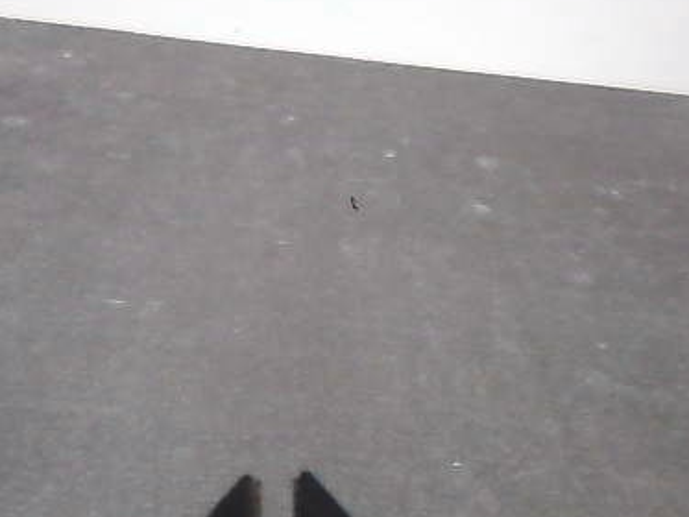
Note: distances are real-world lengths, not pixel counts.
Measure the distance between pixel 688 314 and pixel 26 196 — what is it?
1.129 feet

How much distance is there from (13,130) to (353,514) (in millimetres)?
349

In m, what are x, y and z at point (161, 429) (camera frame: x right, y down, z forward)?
(-0.067, 0.063, 0.301)

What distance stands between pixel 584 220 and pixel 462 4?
0.858 ft

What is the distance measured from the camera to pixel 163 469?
11.16 inches

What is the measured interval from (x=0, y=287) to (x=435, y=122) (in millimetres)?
355

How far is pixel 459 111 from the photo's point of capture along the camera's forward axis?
2.126 feet

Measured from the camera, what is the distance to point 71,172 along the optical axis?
0.469 m

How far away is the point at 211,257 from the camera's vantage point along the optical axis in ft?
1.347

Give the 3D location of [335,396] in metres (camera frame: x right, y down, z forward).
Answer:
(-0.004, 0.055, 0.334)

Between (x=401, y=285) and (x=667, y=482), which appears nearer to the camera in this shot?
(x=667, y=482)

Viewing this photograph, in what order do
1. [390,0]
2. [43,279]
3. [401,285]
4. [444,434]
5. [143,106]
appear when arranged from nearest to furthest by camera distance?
[444,434] → [43,279] → [401,285] → [143,106] → [390,0]

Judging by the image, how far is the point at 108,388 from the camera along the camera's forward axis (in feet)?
1.035

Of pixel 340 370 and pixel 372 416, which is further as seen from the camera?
pixel 340 370

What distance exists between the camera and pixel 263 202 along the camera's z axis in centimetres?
47.1

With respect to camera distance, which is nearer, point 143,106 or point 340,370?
point 340,370

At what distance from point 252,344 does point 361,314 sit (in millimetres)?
58

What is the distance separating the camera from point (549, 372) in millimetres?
370

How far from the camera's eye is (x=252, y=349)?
351 millimetres

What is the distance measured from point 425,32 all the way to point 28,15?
0.323 m

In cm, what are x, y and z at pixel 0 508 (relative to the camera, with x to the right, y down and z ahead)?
(-11.0, 8.0, 25.8)

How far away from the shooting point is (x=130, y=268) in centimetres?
39.1

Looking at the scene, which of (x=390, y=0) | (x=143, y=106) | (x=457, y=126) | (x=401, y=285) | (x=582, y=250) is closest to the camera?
(x=401, y=285)
